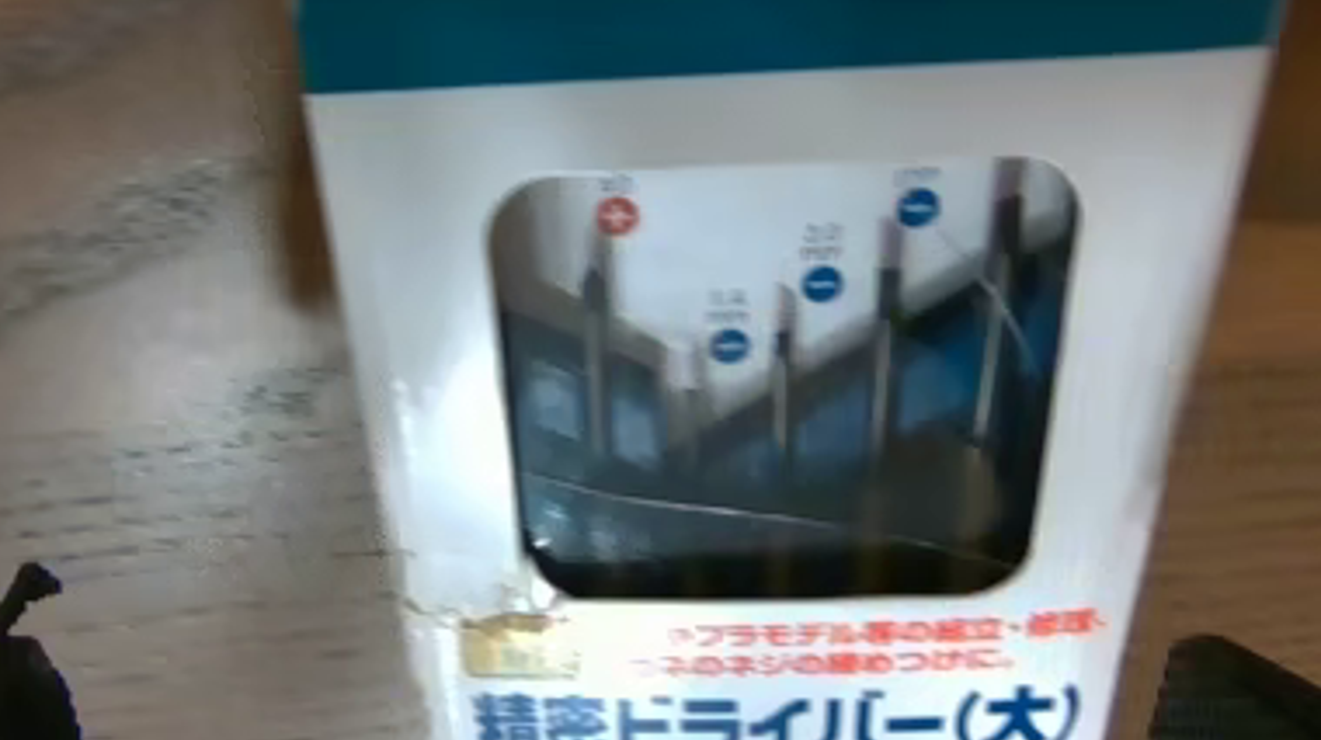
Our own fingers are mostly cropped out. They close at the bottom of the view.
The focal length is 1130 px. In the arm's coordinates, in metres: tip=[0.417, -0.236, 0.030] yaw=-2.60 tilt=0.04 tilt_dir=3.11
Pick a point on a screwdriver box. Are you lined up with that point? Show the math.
Screwdriver box: at (787, 109)
Going straight down, the gripper lands at: (594, 591)
Error right in the picture ~ 0.014 m
Error up in the picture ~ 0.049 m
Picture right, in the arm's axes = (cos(yaw), sin(yaw)) = (cos(-2.60), sin(-2.60)) = (-0.857, -0.516)
Picture up, in the arm's axes = (-sin(yaw), cos(yaw)) = (0.516, -0.857)
Move = error right * picture right + error up * picture up = 0.014 * (-0.857, -0.516) + 0.049 * (0.516, -0.857) = (0.013, -0.049) m
Target = tip + move = (0.417, -0.236) + (0.013, -0.049) = (0.430, -0.285) m
Length of the move = sqrt(0.013**2 + (-0.049)**2) = 0.051 m
Lined up (within 0.02 m)? 0.051 >= 0.02, so no
